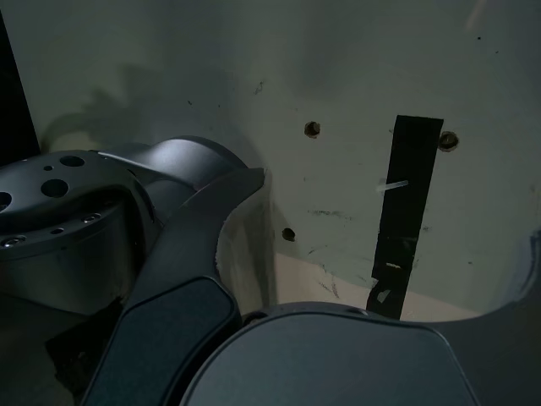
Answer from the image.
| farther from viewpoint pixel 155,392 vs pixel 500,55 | pixel 500,55 |
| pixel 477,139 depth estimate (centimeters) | 14.8 |
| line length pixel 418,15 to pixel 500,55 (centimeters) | 3.7 |
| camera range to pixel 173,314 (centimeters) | 6.7 |
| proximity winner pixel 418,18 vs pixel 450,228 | pixel 418,18 |
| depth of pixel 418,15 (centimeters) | 14.0 |
